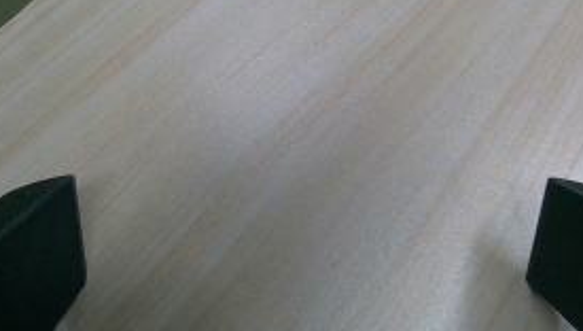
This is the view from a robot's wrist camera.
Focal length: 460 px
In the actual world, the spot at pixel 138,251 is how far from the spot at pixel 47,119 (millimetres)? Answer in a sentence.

The spot at pixel 138,251 and the spot at pixel 47,119 sit about 43mm from each other.

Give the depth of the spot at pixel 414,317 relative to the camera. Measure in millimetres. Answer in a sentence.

The spot at pixel 414,317 has a depth from the camera of 95mm.

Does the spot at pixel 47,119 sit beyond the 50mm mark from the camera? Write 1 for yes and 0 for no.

1

